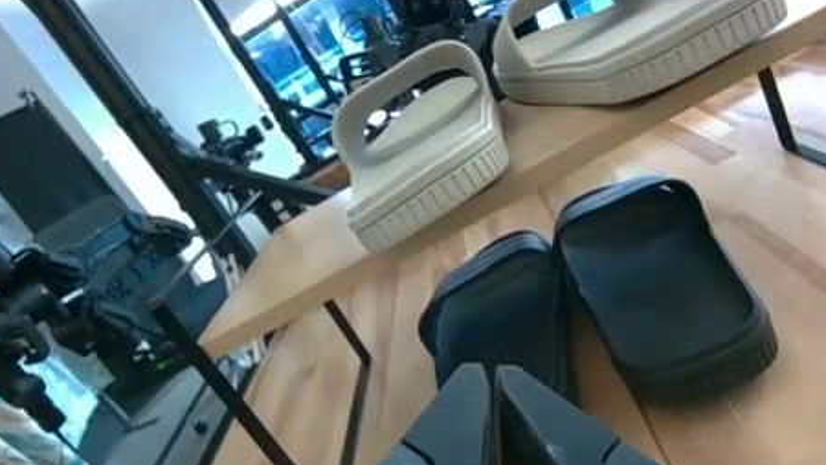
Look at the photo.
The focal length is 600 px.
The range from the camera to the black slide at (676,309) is 13.3 inches.
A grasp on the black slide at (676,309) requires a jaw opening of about 3.4 inches.
